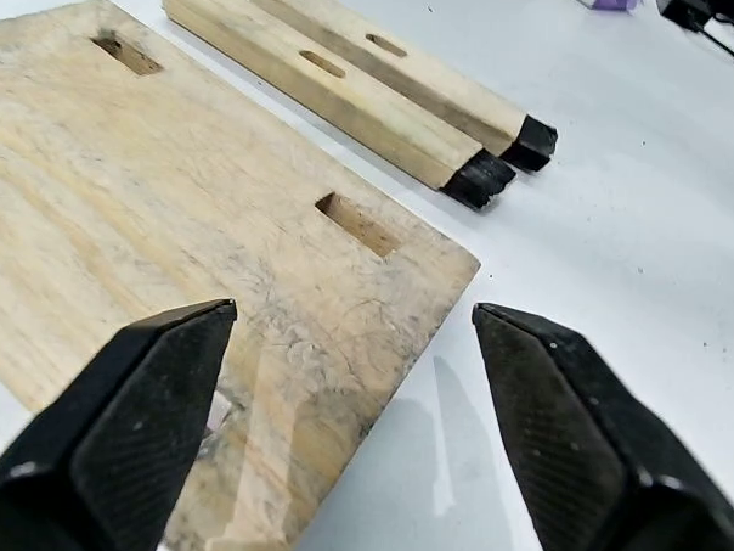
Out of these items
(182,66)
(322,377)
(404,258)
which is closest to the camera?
(322,377)

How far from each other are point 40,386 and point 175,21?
252 mm

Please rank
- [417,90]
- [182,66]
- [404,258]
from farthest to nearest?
[417,90], [182,66], [404,258]

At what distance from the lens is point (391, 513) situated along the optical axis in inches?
4.59

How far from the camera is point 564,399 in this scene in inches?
2.38

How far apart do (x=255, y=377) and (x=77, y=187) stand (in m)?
0.096

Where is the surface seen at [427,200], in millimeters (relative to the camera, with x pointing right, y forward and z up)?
(35, 215, 43)

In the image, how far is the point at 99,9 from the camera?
0.673 ft

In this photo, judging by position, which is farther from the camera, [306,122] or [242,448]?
[306,122]

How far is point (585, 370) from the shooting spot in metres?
0.062

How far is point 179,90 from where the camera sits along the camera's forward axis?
18.0cm

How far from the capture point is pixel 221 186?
0.150 meters

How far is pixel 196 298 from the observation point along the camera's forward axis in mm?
120

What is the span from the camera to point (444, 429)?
0.449ft

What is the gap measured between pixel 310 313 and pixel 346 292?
0.017m

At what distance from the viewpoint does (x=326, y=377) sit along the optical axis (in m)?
0.116

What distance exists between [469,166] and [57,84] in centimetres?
19.8

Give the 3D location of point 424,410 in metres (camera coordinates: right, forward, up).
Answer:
(0.022, 0.139, -0.052)

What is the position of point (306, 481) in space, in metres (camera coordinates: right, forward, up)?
(-0.017, 0.099, -0.057)

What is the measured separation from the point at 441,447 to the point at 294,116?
0.198m

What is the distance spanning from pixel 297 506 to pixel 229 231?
0.312 feet

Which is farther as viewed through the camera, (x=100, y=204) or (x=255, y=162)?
(x=255, y=162)

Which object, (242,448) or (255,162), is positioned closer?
(242,448)
